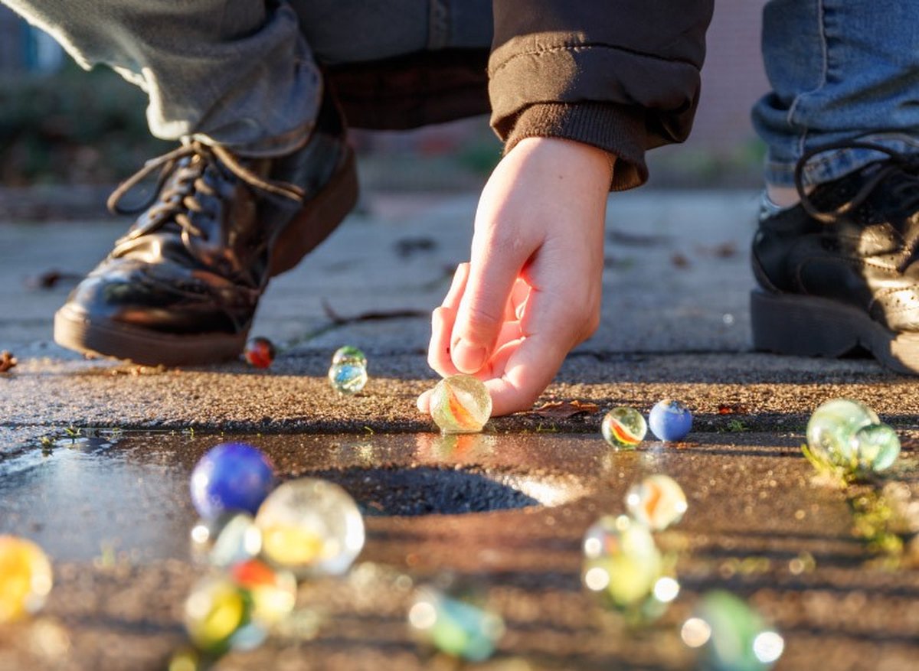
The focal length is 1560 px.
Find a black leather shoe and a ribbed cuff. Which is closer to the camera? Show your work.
Black leather shoe: pixel (208, 248), depth ≈ 75.9 cm
Ribbed cuff: pixel (589, 130), depth ≈ 60.8 cm
Comparison: 60.8 < 75.9
Answer: ribbed cuff
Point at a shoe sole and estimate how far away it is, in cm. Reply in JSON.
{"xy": [211, 343], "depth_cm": 75.3}
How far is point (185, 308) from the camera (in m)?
0.743
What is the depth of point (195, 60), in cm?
74.6
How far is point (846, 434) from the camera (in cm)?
52.8
